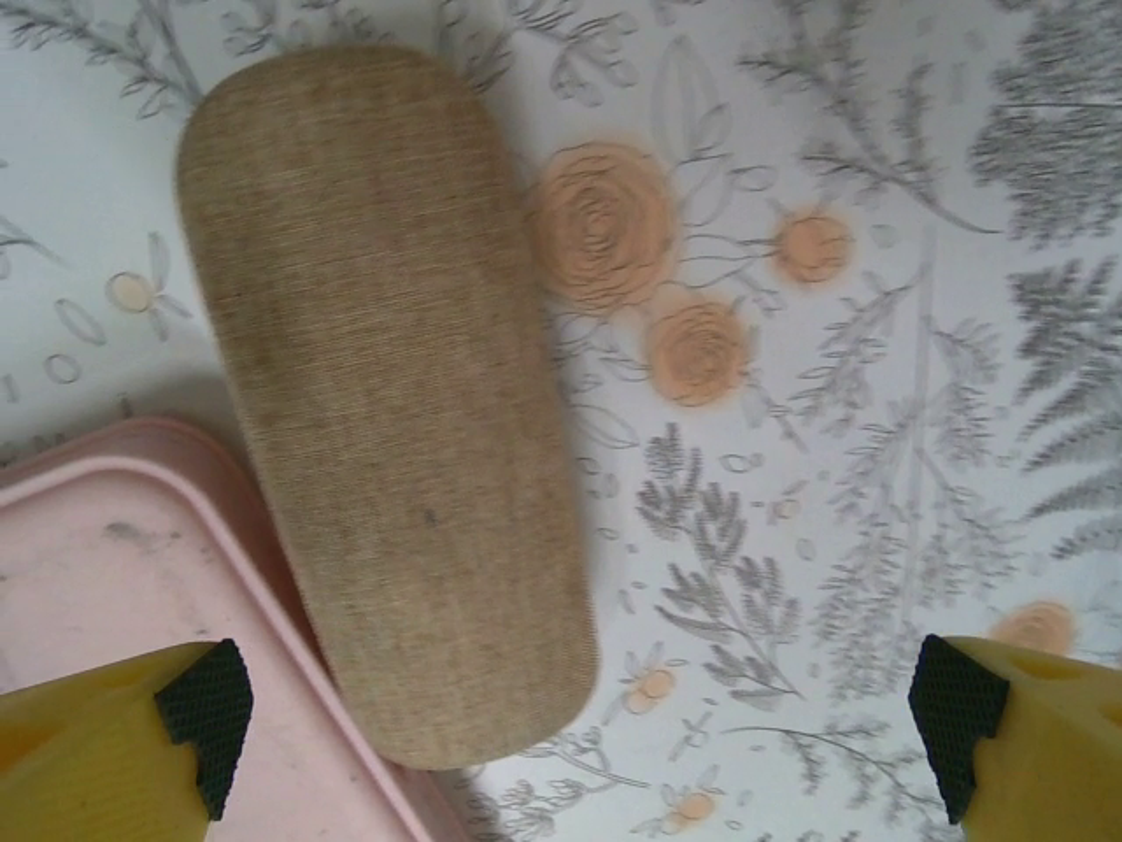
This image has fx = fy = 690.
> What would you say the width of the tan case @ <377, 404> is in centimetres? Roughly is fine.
6 centimeters.
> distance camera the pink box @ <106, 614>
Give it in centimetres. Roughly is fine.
13 centimeters.
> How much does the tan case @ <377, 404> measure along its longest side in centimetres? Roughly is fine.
16 centimeters.
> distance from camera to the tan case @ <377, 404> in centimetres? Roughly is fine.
12 centimeters.
